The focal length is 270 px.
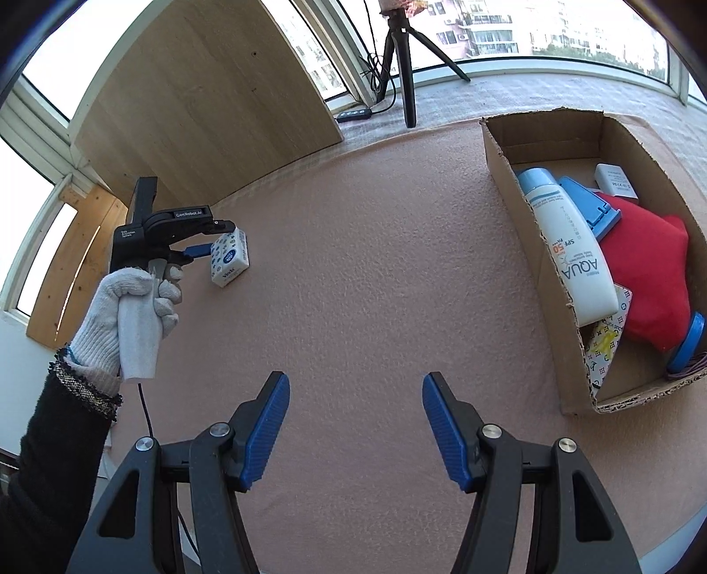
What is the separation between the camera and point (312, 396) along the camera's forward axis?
23.2cm

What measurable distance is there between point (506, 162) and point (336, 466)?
0.28 meters

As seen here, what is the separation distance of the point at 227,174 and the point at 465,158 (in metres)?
0.42

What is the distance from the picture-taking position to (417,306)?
224 millimetres

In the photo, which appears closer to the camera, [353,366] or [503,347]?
[503,347]

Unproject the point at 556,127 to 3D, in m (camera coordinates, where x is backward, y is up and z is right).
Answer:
(-0.177, 0.186, 0.210)

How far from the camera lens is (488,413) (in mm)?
168

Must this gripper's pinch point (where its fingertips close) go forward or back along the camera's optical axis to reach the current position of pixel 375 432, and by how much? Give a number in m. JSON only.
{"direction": "forward", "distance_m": 0.068}

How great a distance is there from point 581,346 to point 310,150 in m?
0.45

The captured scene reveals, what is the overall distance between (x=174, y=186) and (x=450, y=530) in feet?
2.27

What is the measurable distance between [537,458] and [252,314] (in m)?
0.30

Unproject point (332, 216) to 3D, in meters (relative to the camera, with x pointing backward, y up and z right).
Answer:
(-0.312, 0.107, -0.026)

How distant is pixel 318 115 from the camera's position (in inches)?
13.62

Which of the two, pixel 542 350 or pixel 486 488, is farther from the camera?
pixel 542 350

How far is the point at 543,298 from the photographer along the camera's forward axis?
6.57 inches

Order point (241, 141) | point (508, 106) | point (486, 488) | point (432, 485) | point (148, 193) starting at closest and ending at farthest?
point (486, 488)
point (432, 485)
point (148, 193)
point (508, 106)
point (241, 141)

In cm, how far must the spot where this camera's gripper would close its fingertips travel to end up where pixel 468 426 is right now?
6.4

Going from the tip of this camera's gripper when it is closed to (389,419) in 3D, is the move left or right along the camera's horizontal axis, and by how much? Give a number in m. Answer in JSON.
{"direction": "right", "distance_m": 0.025}

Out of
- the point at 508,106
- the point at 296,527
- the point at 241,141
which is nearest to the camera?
the point at 296,527

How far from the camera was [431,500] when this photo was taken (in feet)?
0.52

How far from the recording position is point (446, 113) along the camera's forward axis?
31.9cm

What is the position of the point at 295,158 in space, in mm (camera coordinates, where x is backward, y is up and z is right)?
(-413, 256, -101)

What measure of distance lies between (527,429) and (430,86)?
1.778ft

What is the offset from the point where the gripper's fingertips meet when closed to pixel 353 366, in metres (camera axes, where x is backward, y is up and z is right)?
(-0.099, -0.014, -0.002)

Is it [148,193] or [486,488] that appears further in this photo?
[148,193]

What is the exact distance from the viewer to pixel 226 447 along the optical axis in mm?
67

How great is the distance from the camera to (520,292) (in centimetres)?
19.0
